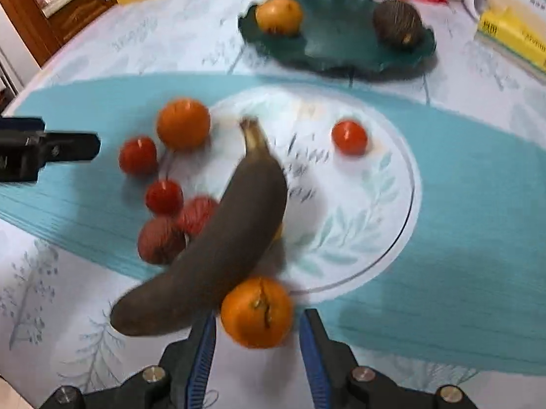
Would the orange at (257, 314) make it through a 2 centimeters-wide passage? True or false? False
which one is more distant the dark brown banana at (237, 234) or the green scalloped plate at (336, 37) green scalloped plate
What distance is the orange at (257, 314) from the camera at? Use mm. 144
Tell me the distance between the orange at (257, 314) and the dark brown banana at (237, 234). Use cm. 4.0
